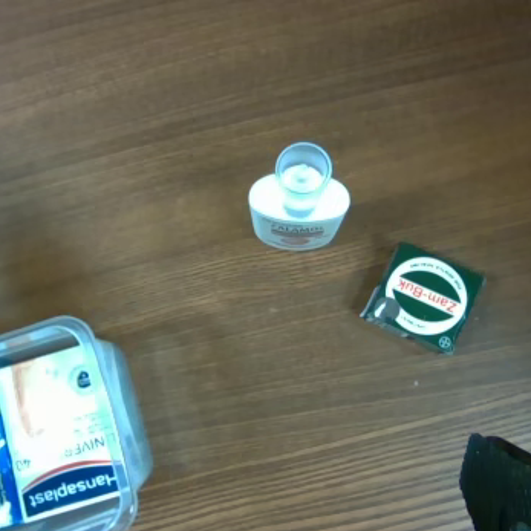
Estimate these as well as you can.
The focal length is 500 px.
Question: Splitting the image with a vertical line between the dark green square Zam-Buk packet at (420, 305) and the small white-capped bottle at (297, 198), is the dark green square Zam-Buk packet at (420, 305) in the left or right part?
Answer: right

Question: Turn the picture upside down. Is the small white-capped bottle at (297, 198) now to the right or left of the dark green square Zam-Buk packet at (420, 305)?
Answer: right

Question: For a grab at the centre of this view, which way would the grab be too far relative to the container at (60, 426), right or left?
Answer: right

